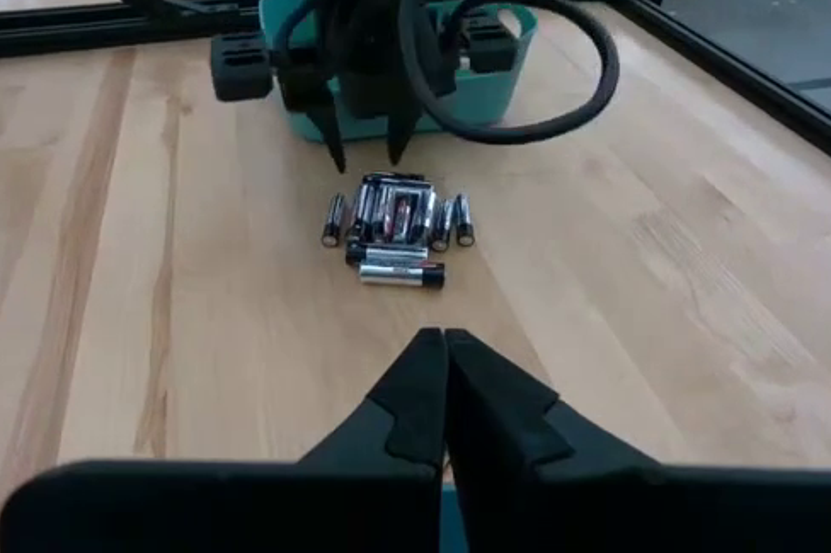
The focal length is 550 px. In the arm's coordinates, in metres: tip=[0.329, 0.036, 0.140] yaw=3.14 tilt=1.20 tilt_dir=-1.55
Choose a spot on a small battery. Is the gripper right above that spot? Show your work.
Small battery: at (385, 273)
Spot straight below the gripper: below the picture
Offset right in the picture ~ -0.022 m
Offset up in the picture ~ 0.160 m
Picture right, in the arm's axes = (cos(yaw), sin(yaw)) = (cos(3.14), sin(3.14)) = (-1.000, 0.002)
Picture up, in the arm's axes = (-sin(yaw), cos(yaw)) = (-0.002, -1.000)
Move = offset right * picture right + offset up * picture up = -0.022 * (-1.000, 0.002) + 0.160 * (-0.002, -1.000) = (0.022, -0.160) m
Goal = tip + move = (0.329, 0.036) + (0.022, -0.160) = (0.351, -0.124) m
Distance to move = sqrt(0.022**2 + (-0.160)**2) = 0.162 m
Lined up (within 0.02 m)? 0.162 >= 0.02, so no
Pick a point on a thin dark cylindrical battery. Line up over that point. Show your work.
Thin dark cylindrical battery: at (465, 228)
Spot straight below the gripper: below the picture
Offset right in the picture ~ 0.028 m
Offset up in the picture ~ 0.198 m
Picture right, in the arm's axes = (cos(yaw), sin(yaw)) = (cos(3.14), sin(3.14)) = (-1.000, 0.002)
Picture up, in the arm's axes = (-sin(yaw), cos(yaw)) = (-0.002, -1.000)
Move = offset right * picture right + offset up * picture up = 0.028 * (-1.000, 0.002) + 0.198 * (-0.002, -1.000) = (-0.028, -0.198) m
Goal = tip + move = (0.329, 0.036) + (-0.028, -0.198) = (0.301, -0.162) m
Distance to move = sqrt((-0.028)**2 + (-0.198)**2) = 0.200 m
Lined up already (within 0.02 m)? 0.200 >= 0.02, so no
